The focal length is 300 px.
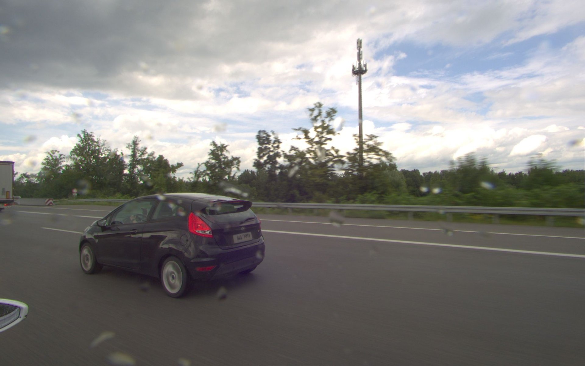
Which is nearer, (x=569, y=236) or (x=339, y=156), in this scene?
(x=569, y=236)

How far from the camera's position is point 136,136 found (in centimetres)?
5659

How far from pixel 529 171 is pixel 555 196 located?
4.41 metres

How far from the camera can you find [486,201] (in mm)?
18688

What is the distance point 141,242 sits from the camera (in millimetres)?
4629

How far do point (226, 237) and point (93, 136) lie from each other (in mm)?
71628

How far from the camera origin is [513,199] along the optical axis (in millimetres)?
16847

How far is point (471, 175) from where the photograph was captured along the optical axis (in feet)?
62.2

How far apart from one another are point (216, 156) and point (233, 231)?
3378 centimetres

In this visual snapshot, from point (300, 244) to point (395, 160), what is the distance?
21415mm

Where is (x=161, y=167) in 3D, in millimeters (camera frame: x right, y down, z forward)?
(-22280, -3341, 50633)

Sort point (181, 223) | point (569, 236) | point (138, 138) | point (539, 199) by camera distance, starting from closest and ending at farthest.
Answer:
point (181, 223), point (569, 236), point (539, 199), point (138, 138)

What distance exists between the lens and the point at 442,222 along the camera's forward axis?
15.4 meters

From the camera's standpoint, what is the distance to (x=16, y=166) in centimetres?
2393

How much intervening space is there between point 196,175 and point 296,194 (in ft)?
59.6

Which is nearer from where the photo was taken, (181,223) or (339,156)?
(181,223)

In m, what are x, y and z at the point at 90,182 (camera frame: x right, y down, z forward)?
(-39.58, -1.13, 58.50)

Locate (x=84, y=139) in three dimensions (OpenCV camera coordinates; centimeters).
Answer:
(-4259, -968, 6119)

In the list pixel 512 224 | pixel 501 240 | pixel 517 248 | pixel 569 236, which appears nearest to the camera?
pixel 517 248

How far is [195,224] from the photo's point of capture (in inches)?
164

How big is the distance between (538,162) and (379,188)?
11.7 m

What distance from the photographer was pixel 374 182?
26.3 metres

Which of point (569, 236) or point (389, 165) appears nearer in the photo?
point (569, 236)
